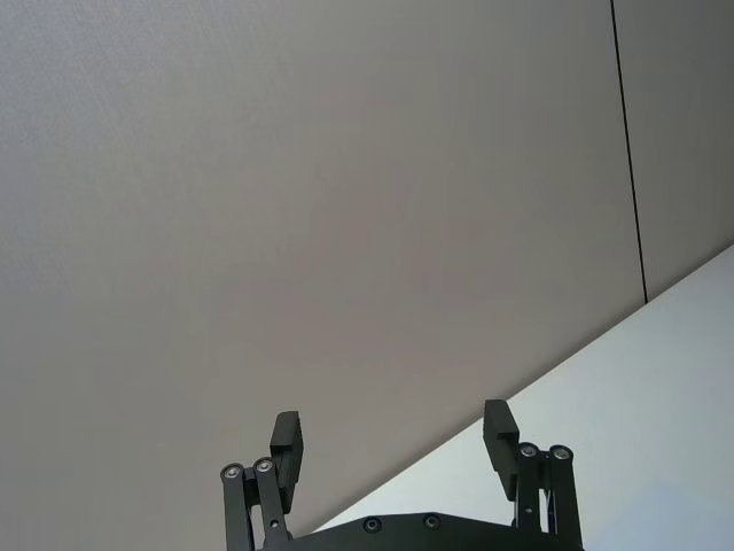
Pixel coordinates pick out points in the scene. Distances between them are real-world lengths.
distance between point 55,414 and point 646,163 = 60.1 centimetres.
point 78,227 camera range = 25.6 centimetres.
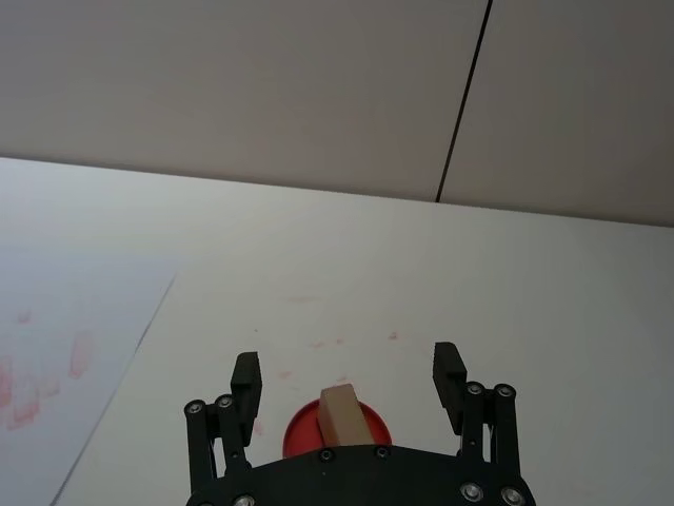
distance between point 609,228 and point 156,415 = 49.6 centimetres.
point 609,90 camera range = 40.4 centimetres.
